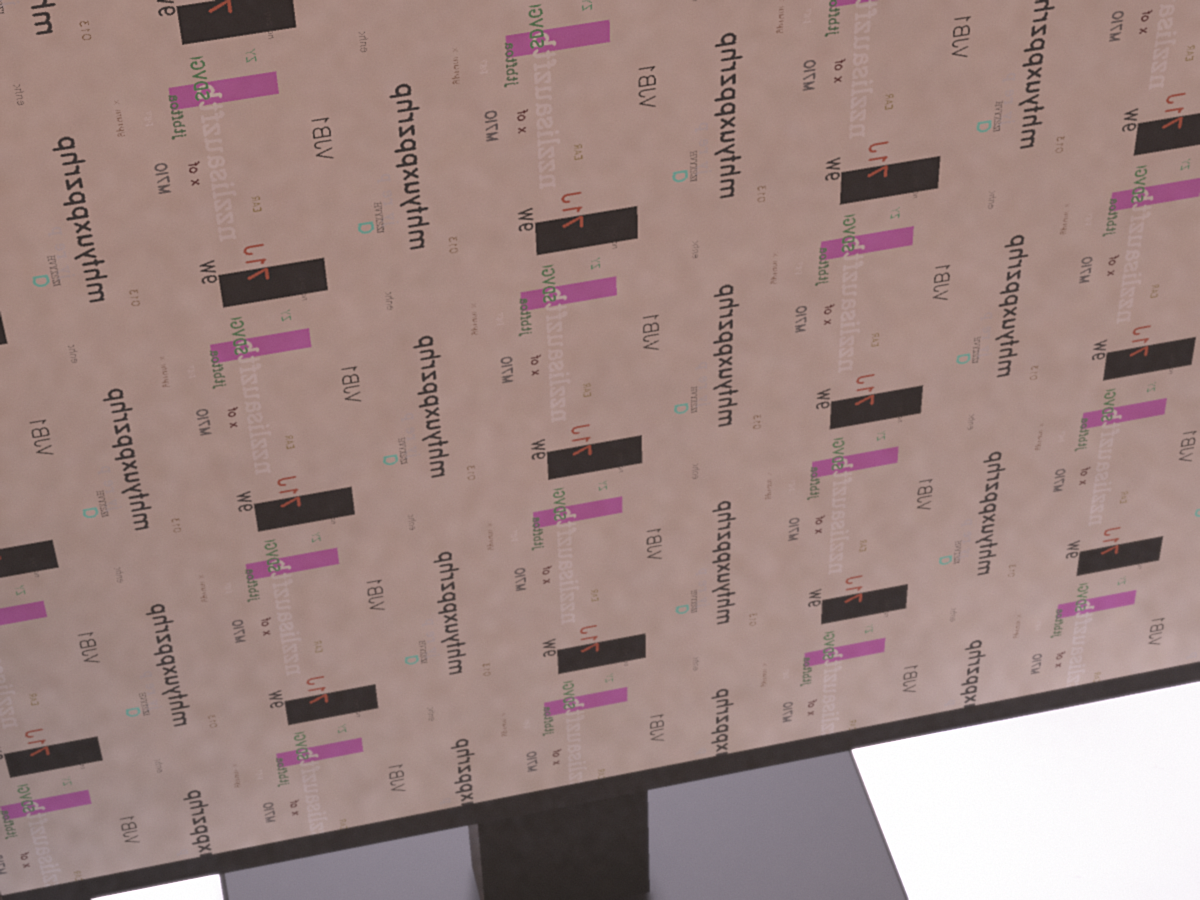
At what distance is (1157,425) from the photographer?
31.89 inches

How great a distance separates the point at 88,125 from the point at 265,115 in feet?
0.136

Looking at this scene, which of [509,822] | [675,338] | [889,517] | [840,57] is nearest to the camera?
[840,57]

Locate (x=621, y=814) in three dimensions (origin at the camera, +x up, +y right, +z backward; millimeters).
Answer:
(-116, 7, -893)

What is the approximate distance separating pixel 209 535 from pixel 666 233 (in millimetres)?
149

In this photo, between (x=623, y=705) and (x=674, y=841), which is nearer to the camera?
(x=623, y=705)

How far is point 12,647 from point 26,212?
14.9 centimetres

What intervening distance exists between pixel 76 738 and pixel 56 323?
0.505ft

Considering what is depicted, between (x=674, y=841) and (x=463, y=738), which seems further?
(x=674, y=841)

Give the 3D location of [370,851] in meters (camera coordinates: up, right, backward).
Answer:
(-0.134, -0.077, -0.939)

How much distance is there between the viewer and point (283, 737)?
0.816m

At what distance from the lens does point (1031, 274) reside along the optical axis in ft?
2.485

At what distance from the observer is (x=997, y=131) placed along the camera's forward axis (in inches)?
28.35

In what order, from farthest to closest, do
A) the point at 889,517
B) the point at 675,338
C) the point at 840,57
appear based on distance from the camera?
the point at 889,517, the point at 675,338, the point at 840,57

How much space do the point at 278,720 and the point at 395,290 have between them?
0.526ft

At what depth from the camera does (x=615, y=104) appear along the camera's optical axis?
0.686 m

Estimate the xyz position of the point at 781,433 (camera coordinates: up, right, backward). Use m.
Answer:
(0.005, 0.050, -0.777)

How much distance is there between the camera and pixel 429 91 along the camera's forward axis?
2.200ft

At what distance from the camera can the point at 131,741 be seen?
0.802m

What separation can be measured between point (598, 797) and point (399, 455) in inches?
6.62

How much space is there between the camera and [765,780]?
0.957 meters

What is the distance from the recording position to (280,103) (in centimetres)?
66.3

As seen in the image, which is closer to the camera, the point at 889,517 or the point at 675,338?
the point at 675,338
